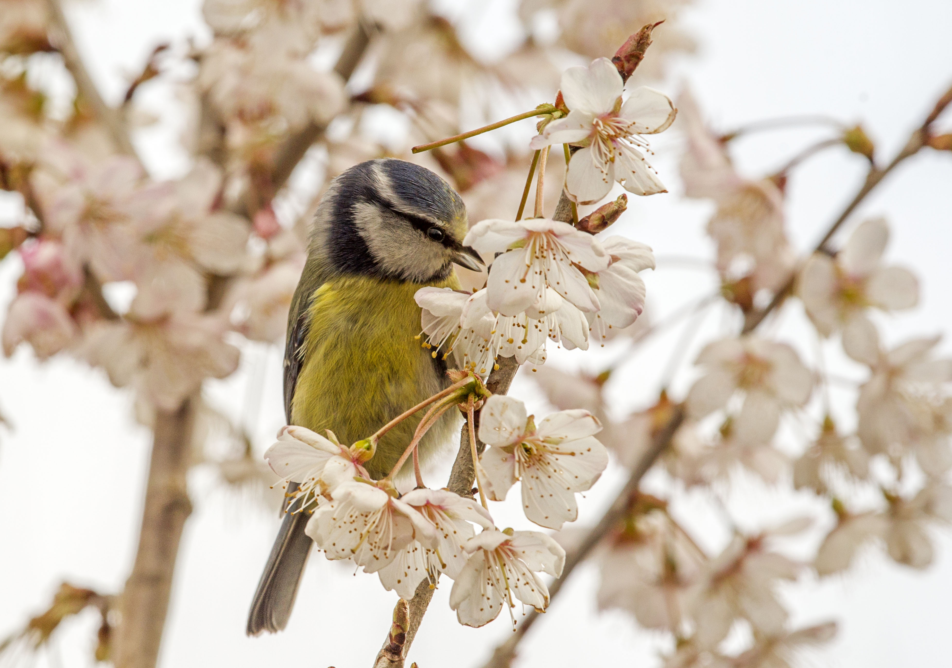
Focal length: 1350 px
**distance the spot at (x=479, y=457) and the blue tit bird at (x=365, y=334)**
About 10.5 centimetres.

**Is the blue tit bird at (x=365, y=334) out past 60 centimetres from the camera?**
no

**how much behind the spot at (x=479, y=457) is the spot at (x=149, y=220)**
My estimate is 11.3 centimetres.

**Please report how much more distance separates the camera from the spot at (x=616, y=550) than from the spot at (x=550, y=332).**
14.2 centimetres.

